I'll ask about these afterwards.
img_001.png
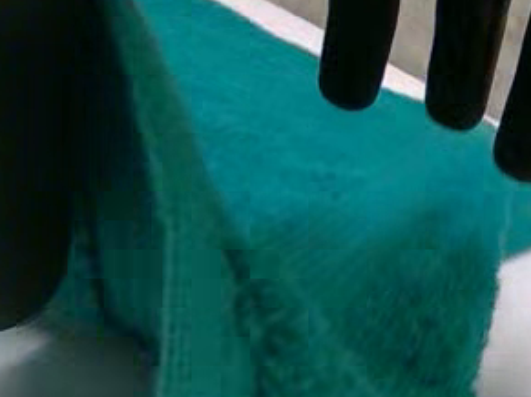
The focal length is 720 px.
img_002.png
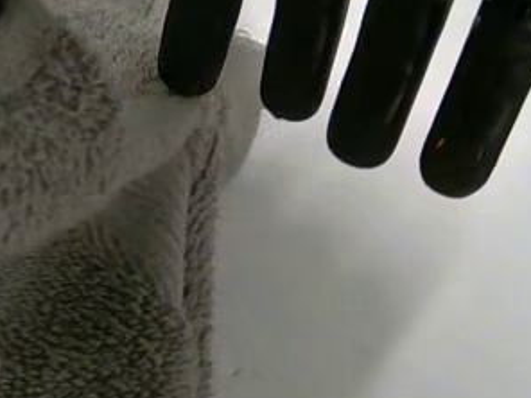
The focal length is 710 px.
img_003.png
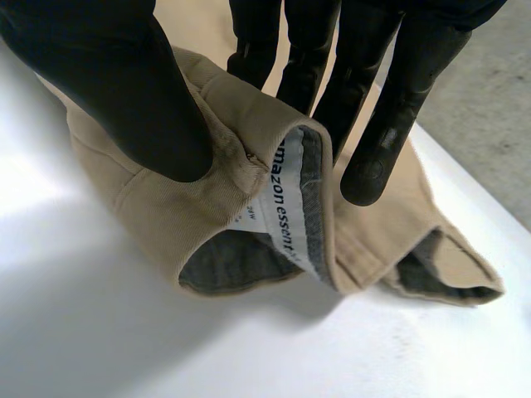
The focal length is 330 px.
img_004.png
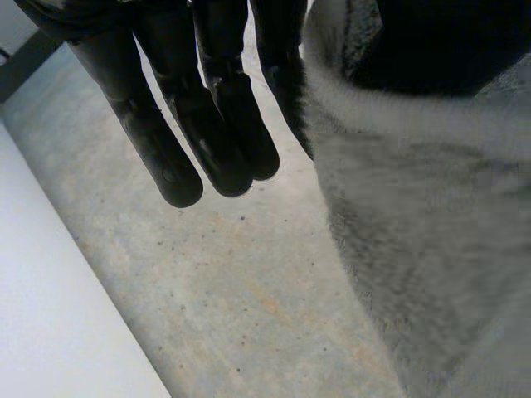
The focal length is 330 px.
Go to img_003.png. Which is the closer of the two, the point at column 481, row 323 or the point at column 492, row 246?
The point at column 481, row 323.
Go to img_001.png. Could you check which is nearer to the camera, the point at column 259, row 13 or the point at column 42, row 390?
The point at column 42, row 390.
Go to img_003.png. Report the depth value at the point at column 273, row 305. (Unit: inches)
6.3 inches.
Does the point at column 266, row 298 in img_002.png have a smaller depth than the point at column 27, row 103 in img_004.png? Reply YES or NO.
YES.
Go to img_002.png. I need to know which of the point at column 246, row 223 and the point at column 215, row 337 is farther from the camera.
The point at column 246, row 223.
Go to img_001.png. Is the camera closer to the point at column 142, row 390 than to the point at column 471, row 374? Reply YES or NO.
YES.
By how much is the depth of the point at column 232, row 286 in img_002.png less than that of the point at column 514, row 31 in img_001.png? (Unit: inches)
13.7 inches.
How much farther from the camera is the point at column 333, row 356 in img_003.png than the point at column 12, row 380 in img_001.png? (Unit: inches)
1.1 inches.
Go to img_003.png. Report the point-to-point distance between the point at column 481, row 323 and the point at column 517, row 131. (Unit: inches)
19.0 inches.
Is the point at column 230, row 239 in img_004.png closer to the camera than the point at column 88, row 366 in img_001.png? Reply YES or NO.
NO.
